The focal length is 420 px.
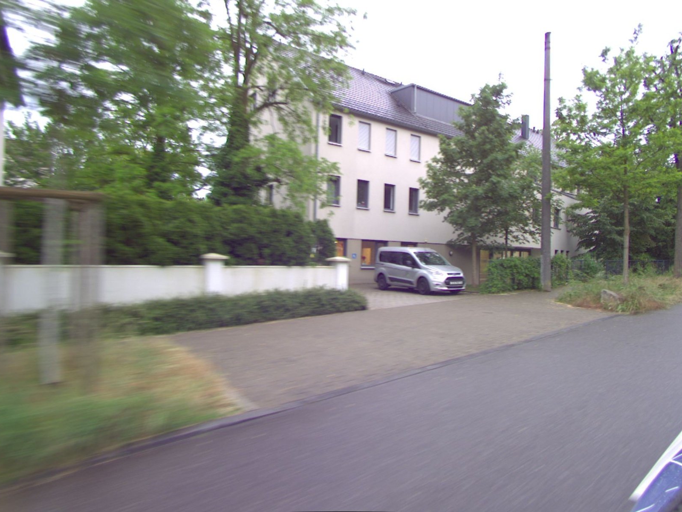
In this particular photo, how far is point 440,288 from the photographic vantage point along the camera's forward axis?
15.5 metres

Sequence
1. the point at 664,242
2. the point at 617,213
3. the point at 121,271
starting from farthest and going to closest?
the point at 664,242, the point at 617,213, the point at 121,271

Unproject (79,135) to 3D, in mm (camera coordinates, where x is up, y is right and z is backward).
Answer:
(1391, -3125, -5059)

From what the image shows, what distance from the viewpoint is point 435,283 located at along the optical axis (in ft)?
51.0

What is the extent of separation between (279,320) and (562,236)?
2734 cm

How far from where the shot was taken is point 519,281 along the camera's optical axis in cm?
1783

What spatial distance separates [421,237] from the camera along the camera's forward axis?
23220 mm

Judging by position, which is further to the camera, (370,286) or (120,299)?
(370,286)

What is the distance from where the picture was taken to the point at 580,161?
51.3 ft

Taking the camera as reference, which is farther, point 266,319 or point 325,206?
point 325,206

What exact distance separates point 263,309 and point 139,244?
2805mm

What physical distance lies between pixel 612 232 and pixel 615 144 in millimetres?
13014

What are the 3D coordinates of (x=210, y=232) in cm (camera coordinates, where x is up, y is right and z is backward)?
(51, -295, -957)

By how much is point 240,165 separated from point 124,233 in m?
5.40

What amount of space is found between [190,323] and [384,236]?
14.8 meters

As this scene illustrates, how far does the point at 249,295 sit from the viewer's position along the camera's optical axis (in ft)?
32.2

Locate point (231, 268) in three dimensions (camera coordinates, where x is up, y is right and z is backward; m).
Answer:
(-0.27, -2.53, -9.78)

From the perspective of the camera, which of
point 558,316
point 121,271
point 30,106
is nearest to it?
point 30,106

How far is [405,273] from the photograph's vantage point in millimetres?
16918

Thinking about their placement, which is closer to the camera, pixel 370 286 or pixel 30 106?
pixel 30 106

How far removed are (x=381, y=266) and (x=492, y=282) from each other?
4.66 meters

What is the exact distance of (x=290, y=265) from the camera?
35.6 ft

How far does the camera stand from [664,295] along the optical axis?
1389 centimetres
